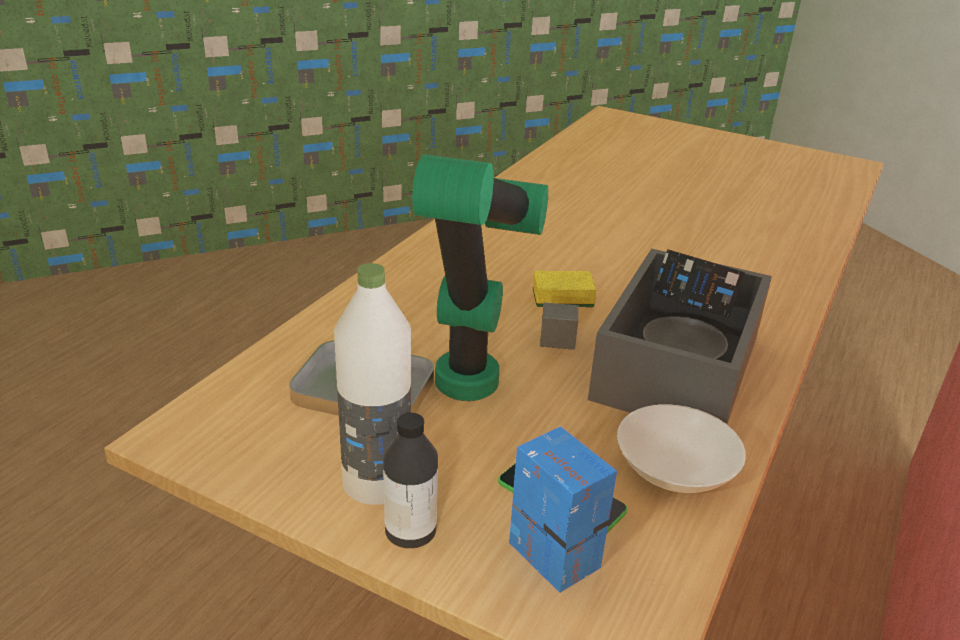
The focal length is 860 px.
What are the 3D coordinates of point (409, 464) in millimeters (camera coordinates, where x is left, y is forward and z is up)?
(78, 951, -161)

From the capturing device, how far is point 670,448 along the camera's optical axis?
1184mm

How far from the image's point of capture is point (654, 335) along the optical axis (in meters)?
1.398

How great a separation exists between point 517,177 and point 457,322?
872mm

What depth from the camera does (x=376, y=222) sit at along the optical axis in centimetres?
374.7

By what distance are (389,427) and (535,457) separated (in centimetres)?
18.8

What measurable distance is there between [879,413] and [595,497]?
85.61 inches

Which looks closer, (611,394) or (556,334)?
(611,394)

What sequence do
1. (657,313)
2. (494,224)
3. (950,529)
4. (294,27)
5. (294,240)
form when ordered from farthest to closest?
1. (294,240)
2. (294,27)
3. (950,529)
4. (657,313)
5. (494,224)

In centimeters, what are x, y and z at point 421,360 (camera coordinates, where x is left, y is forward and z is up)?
(9.0, 131.3, -6.2)

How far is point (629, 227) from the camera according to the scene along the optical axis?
1796 millimetres

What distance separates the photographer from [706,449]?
3.850 ft

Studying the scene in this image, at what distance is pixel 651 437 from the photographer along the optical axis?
46.81 inches

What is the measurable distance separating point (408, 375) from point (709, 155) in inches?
56.53

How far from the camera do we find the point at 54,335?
292.8cm

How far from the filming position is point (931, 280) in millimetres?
3550

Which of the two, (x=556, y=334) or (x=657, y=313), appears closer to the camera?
(x=556, y=334)
